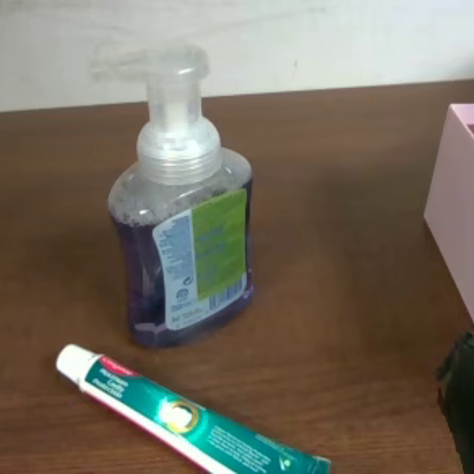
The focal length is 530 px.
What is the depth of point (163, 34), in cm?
57.8
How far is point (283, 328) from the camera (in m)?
0.316
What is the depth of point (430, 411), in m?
0.264
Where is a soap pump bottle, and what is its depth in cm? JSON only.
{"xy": [182, 192], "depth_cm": 25.6}
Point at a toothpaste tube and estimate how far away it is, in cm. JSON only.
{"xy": [224, 448], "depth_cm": 23.8}
